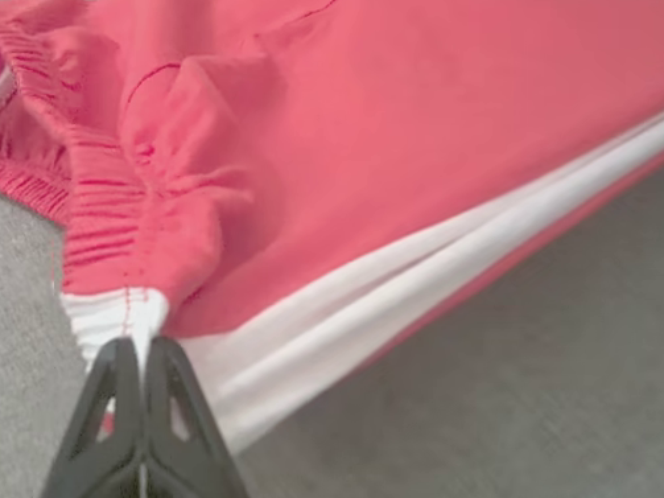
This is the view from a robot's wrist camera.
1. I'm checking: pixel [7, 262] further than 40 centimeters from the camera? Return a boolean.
False
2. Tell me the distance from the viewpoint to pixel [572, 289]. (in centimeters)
20.4 centimeters.
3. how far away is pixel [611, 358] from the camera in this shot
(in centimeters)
19.0 centimeters.
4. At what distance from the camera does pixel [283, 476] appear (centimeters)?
15.5 centimeters.
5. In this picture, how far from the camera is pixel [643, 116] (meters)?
0.206 meters.
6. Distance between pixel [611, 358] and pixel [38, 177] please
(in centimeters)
17.6 centimeters.
